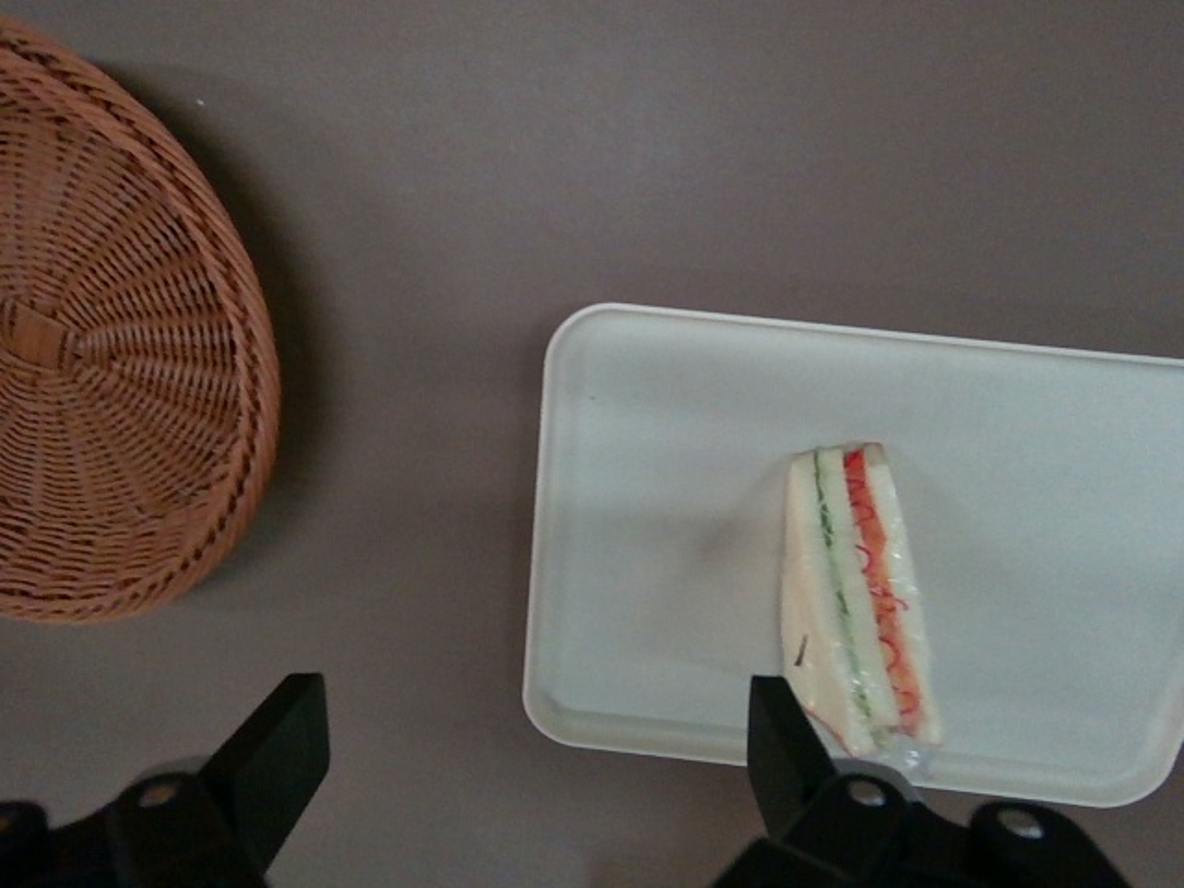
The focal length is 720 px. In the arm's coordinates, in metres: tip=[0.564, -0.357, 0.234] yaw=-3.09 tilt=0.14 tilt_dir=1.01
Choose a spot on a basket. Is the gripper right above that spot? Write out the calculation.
Basket: pixel (111, 354)
Going straight down, the gripper lands at: (604, 434)
Gap right in the picture: about -0.259 m
Gap up in the picture: about 0.044 m
Picture right, in the arm's axes = (cos(yaw), sin(yaw)) = (cos(-3.09), sin(-3.09)) = (-0.999, -0.052)
Picture up, in the arm's axes = (-sin(yaw), cos(yaw)) = (0.052, -0.999)
Move = gap right * picture right + gap up * picture up = -0.259 * (-0.999, -0.052) + 0.044 * (0.052, -0.999) = (0.261, -0.030) m
Target = tip + move = (0.564, -0.357) + (0.261, -0.030) = (0.825, -0.387) m
Distance to move = sqrt(0.261^2 + (-0.030)^2) = 0.263 m
Lined up (within 0.02 m)? 0.263 >= 0.02, so no
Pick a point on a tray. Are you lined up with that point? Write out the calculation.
Tray: pixel (648, 557)
Going straight down, the gripper lands at: (604, 434)
Gap right in the picture: about 0.023 m
Gap up in the picture: about -0.072 m
Picture right, in the arm's axes = (cos(yaw), sin(yaw)) = (cos(-3.09), sin(-3.09)) = (-0.999, -0.052)
Picture up, in the arm's axes = (-sin(yaw), cos(yaw)) = (0.052, -0.999)
Move = gap right * picture right + gap up * picture up = 0.023 * (-0.999, -0.052) + (-0.072) * (0.052, -0.999) = (-0.027, 0.071) m
Target = tip + move = (0.564, -0.357) + (-0.027, 0.071) = (0.537, -0.286) m
Distance to move = sqrt((-0.027)^2 + 0.071^2) = 0.076 m
Lined up (within 0.02 m)? 0.076 >= 0.02, so no
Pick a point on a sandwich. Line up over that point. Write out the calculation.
Sandwich: pixel (855, 592)
Going straight down, the gripper lands at: (604, 434)
Gap right in the picture: about 0.120 m
Gap up in the picture: about -0.061 m
Picture right, in the arm's axes = (cos(yaw), sin(yaw)) = (cos(-3.09), sin(-3.09)) = (-0.999, -0.052)
Picture up, in the arm's axes = (-sin(yaw), cos(yaw)) = (0.052, -0.999)
Move = gap right * picture right + gap up * picture up = 0.120 * (-0.999, -0.052) + (-0.061) * (0.052, -0.999) = (-0.123, 0.055) m
Target = tip + move = (0.564, -0.357) + (-0.123, 0.055) = (0.441, -0.302) m
Distance to move = sqrt((-0.123)^2 + 0.055^2) = 0.135 m
Lined up to begin with (within 0.02 m)? 0.135 >= 0.02, so no
